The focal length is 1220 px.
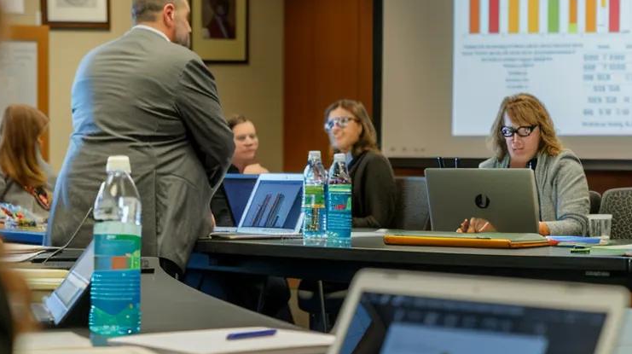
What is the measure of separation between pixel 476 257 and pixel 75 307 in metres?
1.66

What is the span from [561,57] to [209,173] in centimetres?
260

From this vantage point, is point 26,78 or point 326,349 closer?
point 326,349

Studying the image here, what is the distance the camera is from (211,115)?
4212 millimetres

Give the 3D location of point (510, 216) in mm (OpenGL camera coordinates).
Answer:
(648, -131, -4030)

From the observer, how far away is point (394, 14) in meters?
6.61

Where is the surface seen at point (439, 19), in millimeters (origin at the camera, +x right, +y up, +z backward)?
(664, 846, -6510)

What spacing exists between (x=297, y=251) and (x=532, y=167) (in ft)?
4.83

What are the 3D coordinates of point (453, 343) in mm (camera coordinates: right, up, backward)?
(108, -131, -956)

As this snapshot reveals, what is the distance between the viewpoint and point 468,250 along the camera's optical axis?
3573mm

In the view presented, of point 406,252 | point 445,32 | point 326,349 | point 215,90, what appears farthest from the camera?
point 445,32

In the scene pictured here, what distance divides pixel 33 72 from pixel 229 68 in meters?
1.09

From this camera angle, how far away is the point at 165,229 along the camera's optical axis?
4099 mm

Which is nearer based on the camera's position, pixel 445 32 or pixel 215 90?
pixel 215 90

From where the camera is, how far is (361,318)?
1.05 meters

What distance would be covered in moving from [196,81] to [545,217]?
1496 mm

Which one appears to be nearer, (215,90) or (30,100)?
(215,90)

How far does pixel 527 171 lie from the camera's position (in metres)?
3.92

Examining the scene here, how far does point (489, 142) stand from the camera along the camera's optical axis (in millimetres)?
4963

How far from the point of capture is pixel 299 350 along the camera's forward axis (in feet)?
5.63

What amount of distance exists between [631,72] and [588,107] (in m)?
0.29

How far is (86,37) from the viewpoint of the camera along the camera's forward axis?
6776 millimetres

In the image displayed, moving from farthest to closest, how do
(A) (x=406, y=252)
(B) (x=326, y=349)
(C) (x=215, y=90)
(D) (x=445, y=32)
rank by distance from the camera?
(D) (x=445, y=32)
(C) (x=215, y=90)
(A) (x=406, y=252)
(B) (x=326, y=349)
